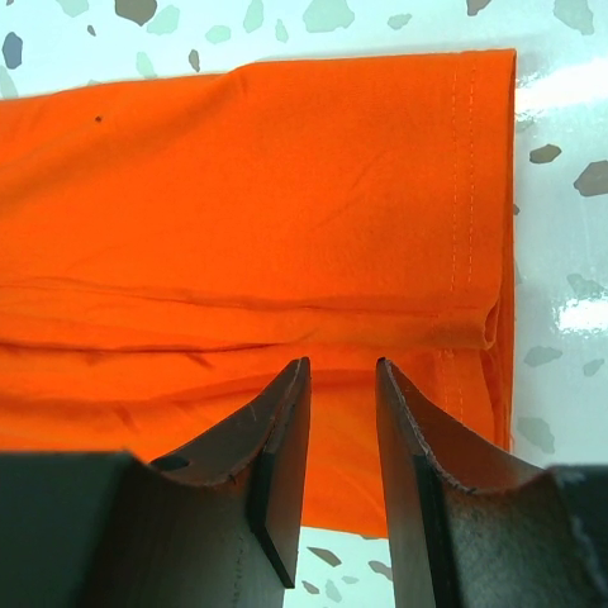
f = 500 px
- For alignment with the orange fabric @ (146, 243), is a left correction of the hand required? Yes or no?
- Yes
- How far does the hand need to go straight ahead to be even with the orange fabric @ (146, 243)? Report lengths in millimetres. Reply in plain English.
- In the pointing direction, the distance still to close between the jaws and the orange fabric @ (146, 243) is 89 millimetres.
